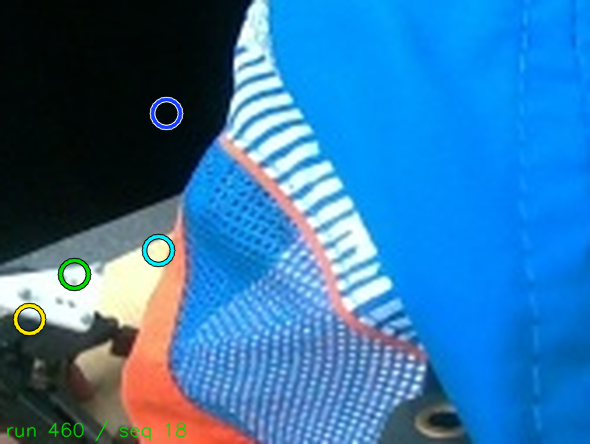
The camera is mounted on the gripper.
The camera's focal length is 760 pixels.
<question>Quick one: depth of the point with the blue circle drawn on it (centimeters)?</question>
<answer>153.5 cm</answer>
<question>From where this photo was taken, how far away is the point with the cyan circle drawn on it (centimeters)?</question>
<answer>71.8 cm</answer>
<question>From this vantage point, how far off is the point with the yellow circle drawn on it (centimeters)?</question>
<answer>50.0 cm</answer>
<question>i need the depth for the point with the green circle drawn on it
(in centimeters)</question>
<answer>51.4 cm</answer>
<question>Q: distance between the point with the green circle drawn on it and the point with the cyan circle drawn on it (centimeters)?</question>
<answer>20.4 cm</answer>
